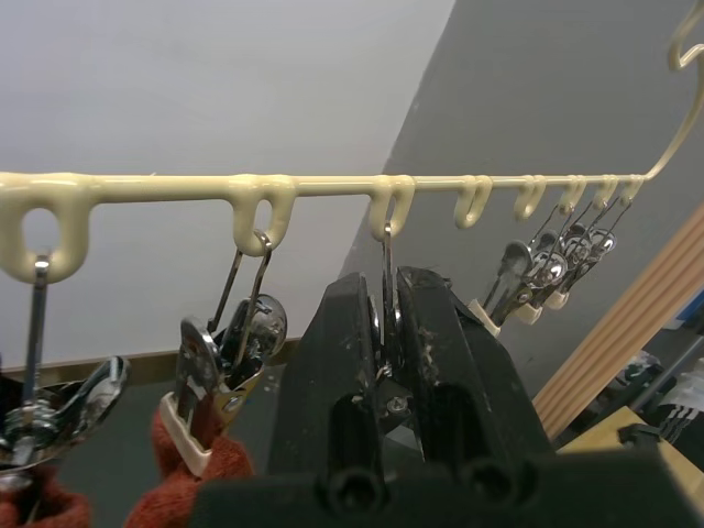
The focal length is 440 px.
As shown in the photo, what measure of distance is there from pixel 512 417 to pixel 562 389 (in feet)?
1.699

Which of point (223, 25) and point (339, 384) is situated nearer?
point (339, 384)

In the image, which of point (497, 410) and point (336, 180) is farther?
point (336, 180)

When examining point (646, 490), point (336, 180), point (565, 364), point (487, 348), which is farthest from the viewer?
point (565, 364)

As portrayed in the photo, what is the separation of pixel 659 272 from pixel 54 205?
0.506 meters

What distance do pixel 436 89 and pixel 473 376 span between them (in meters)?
0.950

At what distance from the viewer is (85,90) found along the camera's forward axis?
2.000ft

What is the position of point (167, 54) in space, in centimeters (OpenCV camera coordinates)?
(-29.3, -31.5, 63.7)

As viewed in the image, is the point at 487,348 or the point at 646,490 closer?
the point at 646,490

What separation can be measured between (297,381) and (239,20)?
73.4 centimetres

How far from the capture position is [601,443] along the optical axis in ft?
1.680

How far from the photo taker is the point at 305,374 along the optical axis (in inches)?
2.73

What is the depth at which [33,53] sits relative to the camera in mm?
556

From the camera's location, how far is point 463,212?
0.159 meters

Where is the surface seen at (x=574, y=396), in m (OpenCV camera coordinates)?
(0.249, 0.156, 0.500)

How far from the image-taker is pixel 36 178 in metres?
0.074

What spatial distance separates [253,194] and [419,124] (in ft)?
3.012

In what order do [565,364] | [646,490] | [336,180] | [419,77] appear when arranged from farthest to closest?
[419,77]
[565,364]
[336,180]
[646,490]

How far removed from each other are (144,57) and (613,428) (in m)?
0.826

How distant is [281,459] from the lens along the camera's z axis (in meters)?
0.062

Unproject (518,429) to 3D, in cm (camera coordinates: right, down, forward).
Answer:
(2.3, 2.5, 6.4)

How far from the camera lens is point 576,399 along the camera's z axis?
0.497 m

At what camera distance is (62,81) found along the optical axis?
58.9cm
